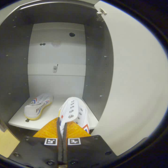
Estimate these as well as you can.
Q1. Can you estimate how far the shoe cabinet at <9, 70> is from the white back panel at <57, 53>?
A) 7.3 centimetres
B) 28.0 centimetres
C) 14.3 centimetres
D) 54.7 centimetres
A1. B)

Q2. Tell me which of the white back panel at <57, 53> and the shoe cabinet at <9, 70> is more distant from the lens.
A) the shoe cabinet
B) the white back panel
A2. B)

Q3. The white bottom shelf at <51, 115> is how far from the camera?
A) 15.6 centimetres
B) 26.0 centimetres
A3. B)

